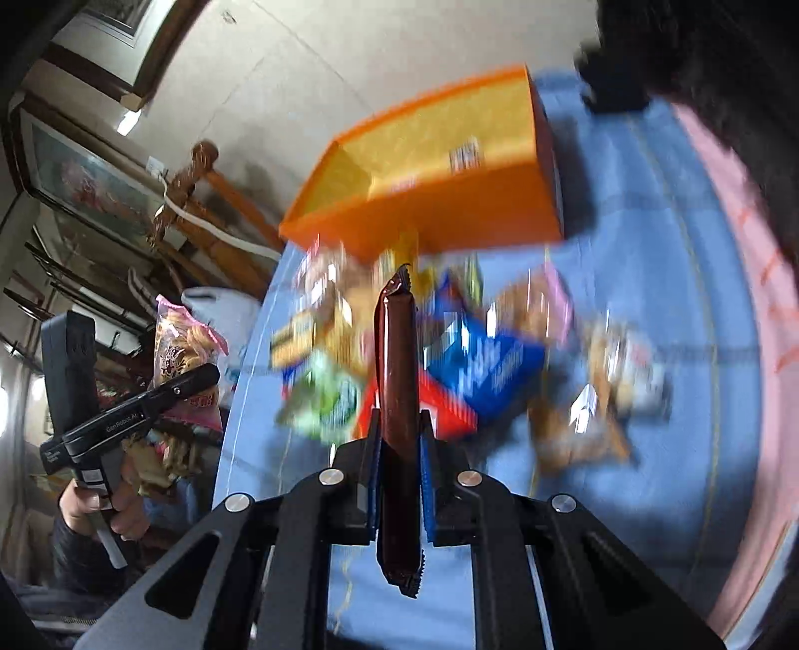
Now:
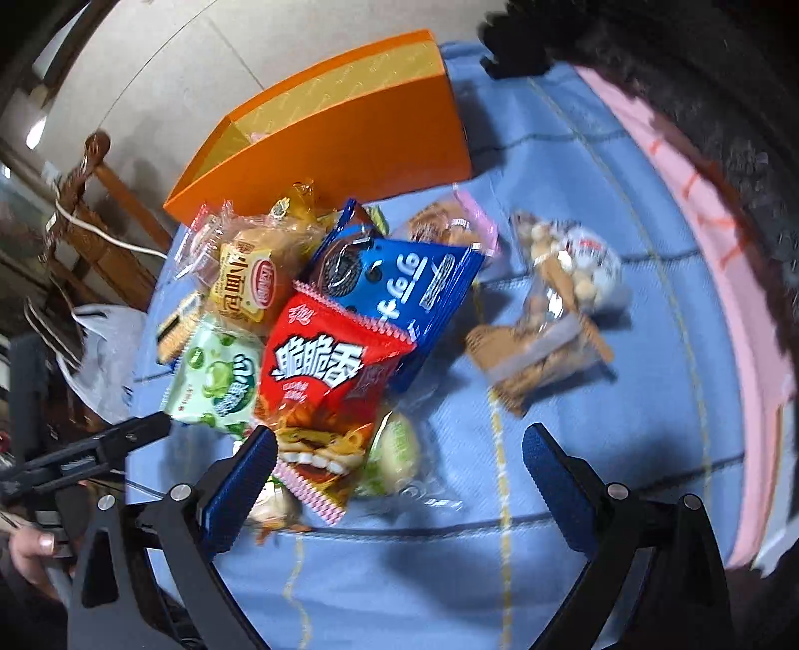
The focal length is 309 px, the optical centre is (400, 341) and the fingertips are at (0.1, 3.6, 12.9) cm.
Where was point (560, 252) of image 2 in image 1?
[610, 361]
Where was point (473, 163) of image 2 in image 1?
[565, 224]
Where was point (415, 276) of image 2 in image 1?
[490, 359]
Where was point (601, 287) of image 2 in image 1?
[637, 397]
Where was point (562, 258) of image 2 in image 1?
[610, 367]
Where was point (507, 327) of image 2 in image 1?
[556, 412]
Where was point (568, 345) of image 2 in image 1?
[595, 441]
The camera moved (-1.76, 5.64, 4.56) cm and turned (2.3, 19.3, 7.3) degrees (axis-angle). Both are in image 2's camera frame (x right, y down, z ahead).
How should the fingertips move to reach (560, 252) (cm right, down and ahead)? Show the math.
Match in image 1: (610, 361)
Lens distortion: too large to triangulate
Estimated depth ≈ 15.4 cm
Right of the camera ≈ 9.1 cm
Down from the camera ≈ -5.1 cm
Offset = (right, down, depth) - fingertips = (9.1, -5.1, 15.4) - (0.1, 3.6, 12.9) = (9.0, -8.7, 2.5) cm
Is that point where the fingertips would close? no
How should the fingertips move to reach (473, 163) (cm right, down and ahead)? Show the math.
Match in image 1: (565, 224)
Lens distortion: too large to triangulate
Estimated depth ≈ 26.9 cm
Right of the camera ≈ 7.3 cm
Down from the camera ≈ -18.1 cm
Offset = (right, down, depth) - fingertips = (7.3, -18.1, 26.9) - (0.1, 3.6, 12.9) = (7.2, -21.7, 14.0) cm
Is that point where the fingertips would close? no
